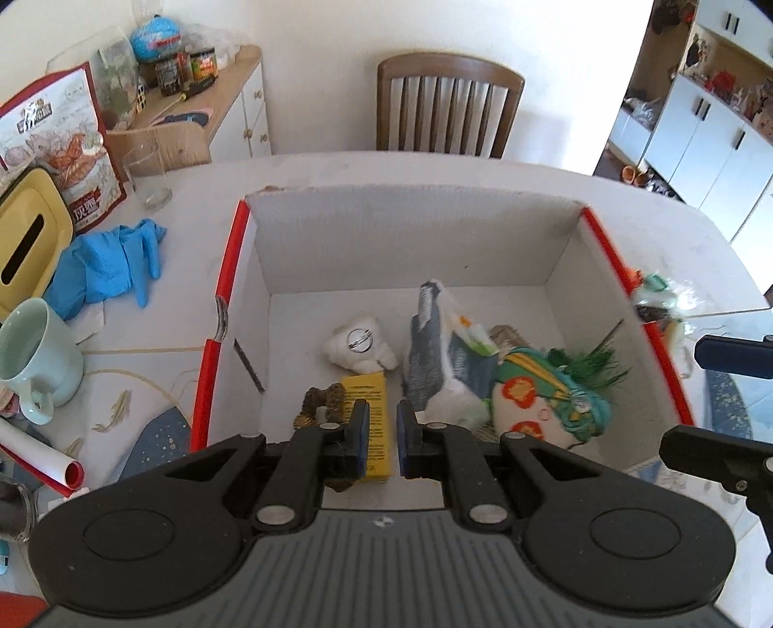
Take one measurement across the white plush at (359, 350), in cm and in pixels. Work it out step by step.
Physical size ≈ 4.1 cm
Edges: (335, 363), (383, 338)
Size in the image = √((383 − 335)² + (363 − 338)²) = 54 px
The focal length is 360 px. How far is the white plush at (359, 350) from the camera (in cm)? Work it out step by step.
Distance = focal length × physical size / size in the image = 360 × 4.1 / 54 = 27.3 cm
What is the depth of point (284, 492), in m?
0.07
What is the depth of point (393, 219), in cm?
27.2
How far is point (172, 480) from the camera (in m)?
0.06
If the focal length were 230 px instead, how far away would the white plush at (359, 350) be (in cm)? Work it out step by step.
Distance = focal length × physical size / size in the image = 230 × 4.1 / 54 = 17.5 cm
